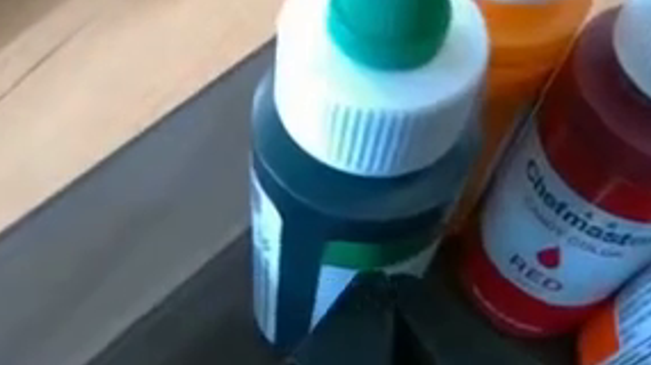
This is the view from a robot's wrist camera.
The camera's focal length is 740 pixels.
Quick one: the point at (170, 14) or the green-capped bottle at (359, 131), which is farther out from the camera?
The point at (170, 14).
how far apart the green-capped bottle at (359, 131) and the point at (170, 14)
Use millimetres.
145 mm.
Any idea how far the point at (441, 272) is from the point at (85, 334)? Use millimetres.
85 mm.
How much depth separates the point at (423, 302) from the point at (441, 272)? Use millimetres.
85 mm.
